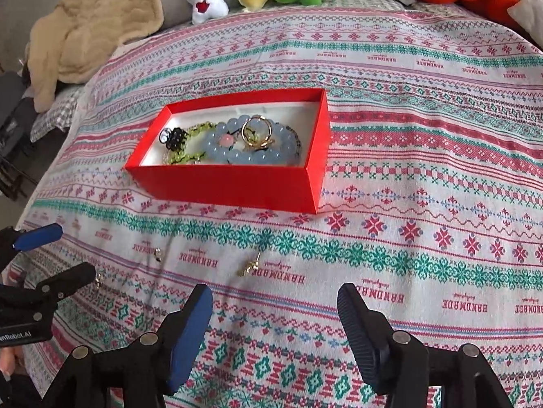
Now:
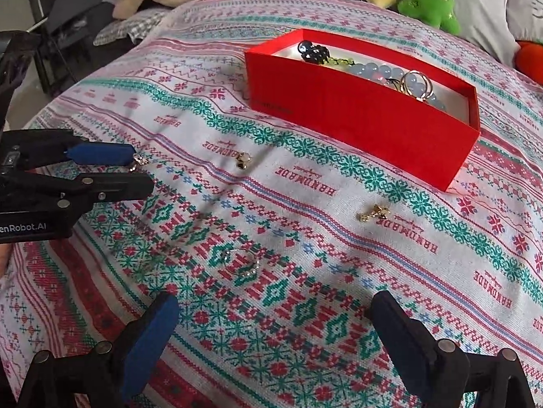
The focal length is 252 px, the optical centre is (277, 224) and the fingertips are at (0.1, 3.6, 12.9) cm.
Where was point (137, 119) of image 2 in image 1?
[84, 239]
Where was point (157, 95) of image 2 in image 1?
[90, 211]
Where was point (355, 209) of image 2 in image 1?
[235, 269]
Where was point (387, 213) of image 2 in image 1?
[257, 264]
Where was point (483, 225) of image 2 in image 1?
[357, 234]
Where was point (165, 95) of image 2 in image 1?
[95, 209]
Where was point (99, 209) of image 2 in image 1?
[82, 318]
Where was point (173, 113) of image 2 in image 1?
[104, 225]
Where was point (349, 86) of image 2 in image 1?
[198, 171]
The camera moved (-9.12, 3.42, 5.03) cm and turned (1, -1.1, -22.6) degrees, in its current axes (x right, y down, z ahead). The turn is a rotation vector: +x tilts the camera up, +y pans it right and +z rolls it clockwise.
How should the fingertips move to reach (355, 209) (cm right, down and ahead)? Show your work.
In image 1: (235, 269)
Lens distortion: small
With the camera's turn undone = (235, 269) rotated by (-1, 1.1, 22.6) degrees = (225, 255)
Disparity in x = 225 - 355 = -130 px
Pixels from centre = 225 - 277 = -52 px
Depth = (focal length * move right - pixels from centre * move ahead) / disparity = (252 * (-9.12) - (-52) * 5.03) / (-130) = (-2298.24 - (-261.56)) / (-130) = -2036.68 / (-130) = 15.7 cm
Right of the camera = (x - centre x) * depth / focal length = (355 - 277) * 15.7 / 252 = 4.9 cm
Down from the camera = (y - centre y) * depth / focal length = (209 - 224) * 15.7 / 252 = -0.9 cm
From the fingertips = (right, down, depth) - fingertips = (4.9, -0.9, 15.7) - (0.1, 3.6, 12.9) = (4.8, -4.5, 2.8) cm
Between the fingers? no
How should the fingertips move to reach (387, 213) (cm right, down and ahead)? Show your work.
In image 1: (257, 264)
Lens distortion: small
With the camera's turn undone = (257, 264) rotated by (-1, 1.1, 22.6) degrees = (247, 258)
Disparity in x = 247 - 387 = -140 px
Pixels from centre = 247 - 277 = -30 px
Depth = (focal length * move right - pixels from centre * move ahead) / disparity = (252 * (-9.12) - (-30) * 5.03) / (-140) = (-2298.24 - (-150.9)) / (-140) = -2147.34 / (-140) = 15.3 cm
Right of the camera: about 7.3 cm
Down from the camera: about -0.7 cm
From the fingertips = (right, down, depth) - fingertips = (7.3, -0.7, 15.3) - (0.1, 3.6, 12.9) = (7.2, -4.3, 2.4) cm
Between the fingers? no
